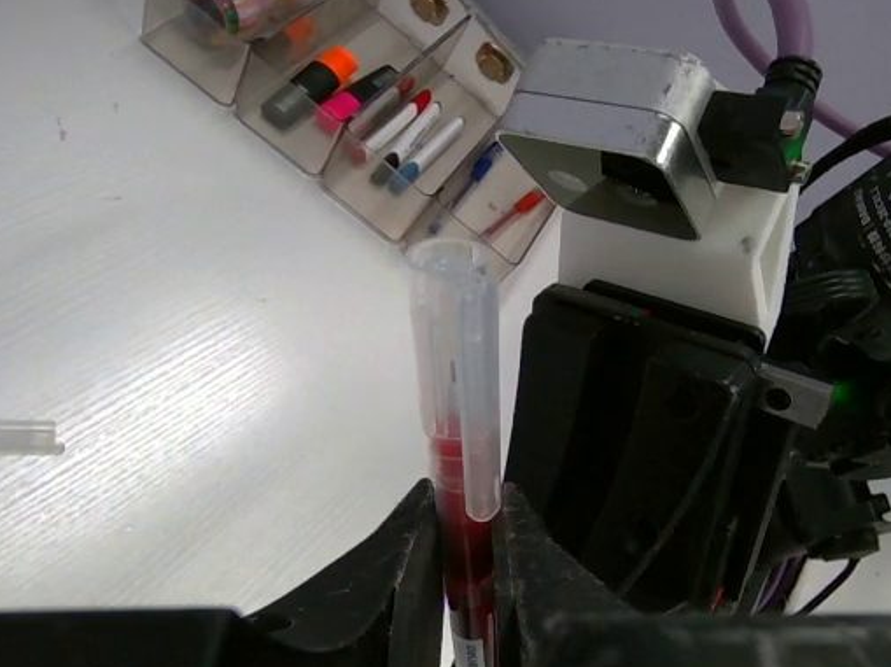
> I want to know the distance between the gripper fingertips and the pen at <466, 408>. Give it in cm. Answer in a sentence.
Right now, the pen at <466, 408> is 6.0 centimetres from the gripper tips.
